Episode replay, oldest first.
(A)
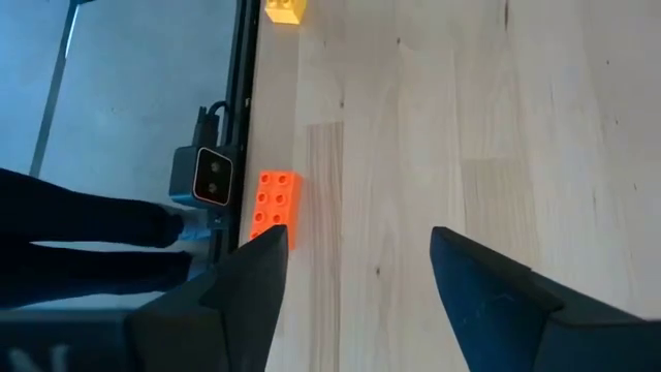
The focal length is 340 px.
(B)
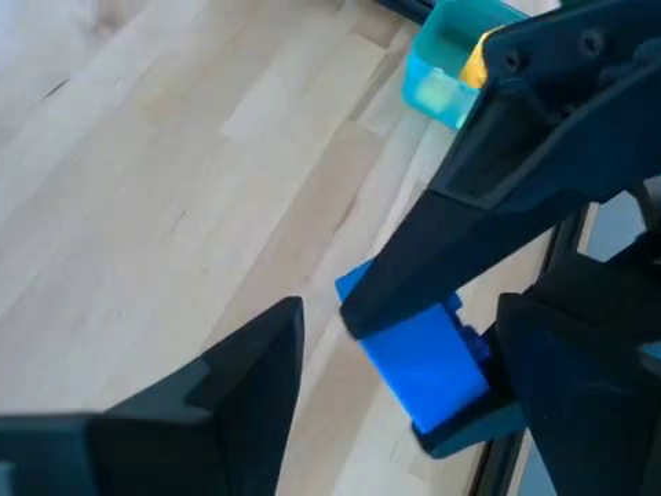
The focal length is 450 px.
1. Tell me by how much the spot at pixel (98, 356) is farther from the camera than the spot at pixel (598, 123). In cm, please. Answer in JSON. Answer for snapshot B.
{"result_cm": 26.8}
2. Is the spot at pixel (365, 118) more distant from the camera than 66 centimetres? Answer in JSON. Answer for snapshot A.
{"result": false}
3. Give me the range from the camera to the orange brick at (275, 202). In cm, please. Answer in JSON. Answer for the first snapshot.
{"result_cm": 27.2}
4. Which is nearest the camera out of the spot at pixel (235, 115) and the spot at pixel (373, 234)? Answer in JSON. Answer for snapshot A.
{"result": "spot at pixel (373, 234)"}
